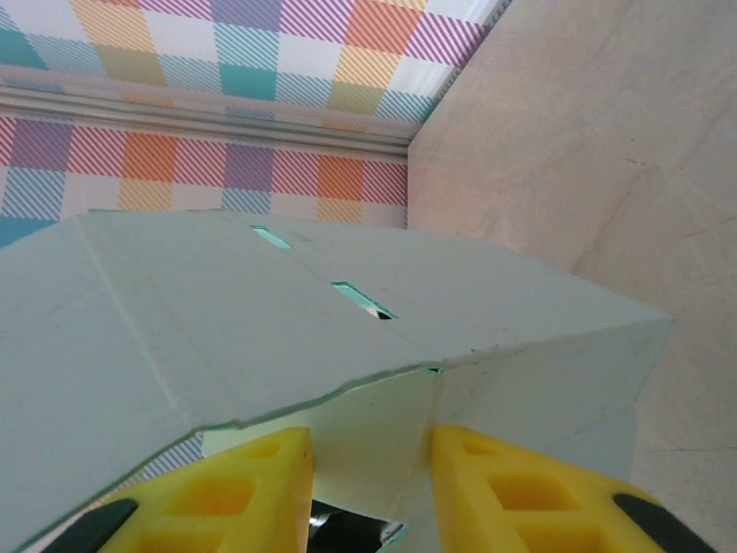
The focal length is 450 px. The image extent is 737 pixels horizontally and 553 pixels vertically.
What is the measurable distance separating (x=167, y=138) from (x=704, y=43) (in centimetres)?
79.7

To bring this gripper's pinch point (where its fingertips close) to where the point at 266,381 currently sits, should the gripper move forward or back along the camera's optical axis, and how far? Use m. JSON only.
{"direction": "back", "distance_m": 0.021}

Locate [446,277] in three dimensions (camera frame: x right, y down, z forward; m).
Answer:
(0.028, 0.000, 0.152)

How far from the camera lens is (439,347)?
95mm

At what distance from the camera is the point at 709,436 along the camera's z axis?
0.253 m

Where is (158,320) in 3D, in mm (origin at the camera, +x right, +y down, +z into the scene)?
(-38, 8, 84)

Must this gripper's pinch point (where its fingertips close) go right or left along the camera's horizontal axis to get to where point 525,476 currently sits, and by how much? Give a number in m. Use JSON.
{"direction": "right", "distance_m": 0.024}

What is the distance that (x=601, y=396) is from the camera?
15.4 cm

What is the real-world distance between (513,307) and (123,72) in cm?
79.0

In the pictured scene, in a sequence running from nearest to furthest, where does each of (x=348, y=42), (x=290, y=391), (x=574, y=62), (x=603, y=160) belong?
(x=290, y=391) → (x=603, y=160) → (x=574, y=62) → (x=348, y=42)

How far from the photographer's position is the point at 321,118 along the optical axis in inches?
32.65

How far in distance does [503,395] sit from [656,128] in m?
0.283

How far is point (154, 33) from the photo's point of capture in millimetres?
624

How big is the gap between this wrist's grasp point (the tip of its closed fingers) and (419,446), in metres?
0.010

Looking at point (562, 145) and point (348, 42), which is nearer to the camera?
point (562, 145)

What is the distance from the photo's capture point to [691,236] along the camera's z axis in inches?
10.68

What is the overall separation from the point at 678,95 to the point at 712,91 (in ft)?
0.077

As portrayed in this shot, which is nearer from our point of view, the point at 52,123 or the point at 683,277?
the point at 683,277

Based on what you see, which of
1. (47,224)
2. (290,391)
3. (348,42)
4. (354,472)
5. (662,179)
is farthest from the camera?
(47,224)

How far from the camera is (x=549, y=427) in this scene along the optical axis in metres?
0.135

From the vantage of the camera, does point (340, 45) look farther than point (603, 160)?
Yes

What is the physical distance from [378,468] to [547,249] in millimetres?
364

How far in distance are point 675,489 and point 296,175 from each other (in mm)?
749

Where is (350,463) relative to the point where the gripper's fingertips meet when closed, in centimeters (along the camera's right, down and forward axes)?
(-0.4, 0.4, 0.2)

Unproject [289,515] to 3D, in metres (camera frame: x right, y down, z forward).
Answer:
(-0.012, 0.038, 0.071)

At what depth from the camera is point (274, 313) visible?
0.095 m

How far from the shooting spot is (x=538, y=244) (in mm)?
426
